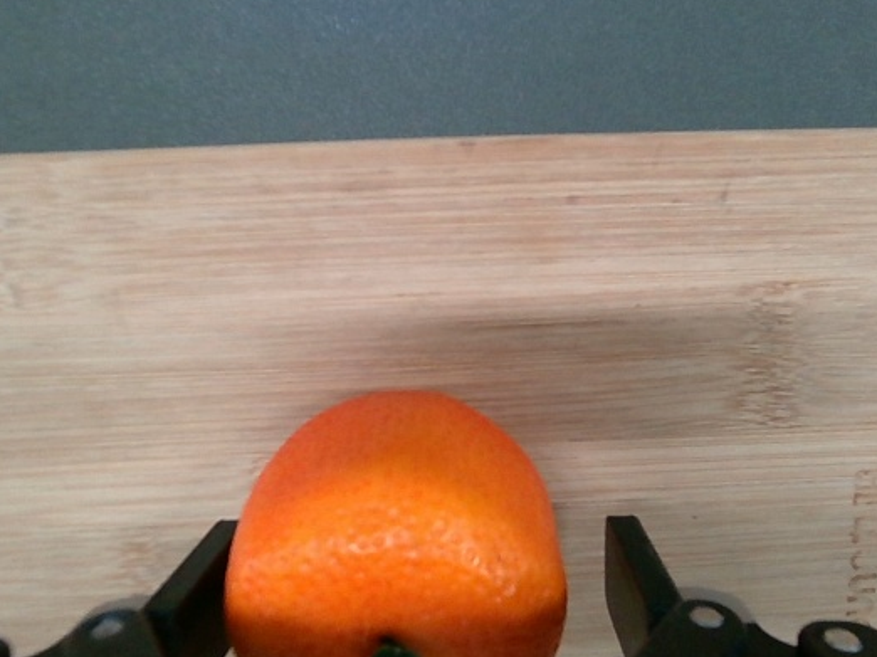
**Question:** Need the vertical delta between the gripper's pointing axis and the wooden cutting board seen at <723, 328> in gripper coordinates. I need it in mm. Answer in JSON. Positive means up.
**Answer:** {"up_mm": 60}

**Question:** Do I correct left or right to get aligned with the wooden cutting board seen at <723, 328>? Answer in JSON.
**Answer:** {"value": "right"}

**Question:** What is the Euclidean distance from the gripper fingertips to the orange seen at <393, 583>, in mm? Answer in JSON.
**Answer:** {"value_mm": 62}

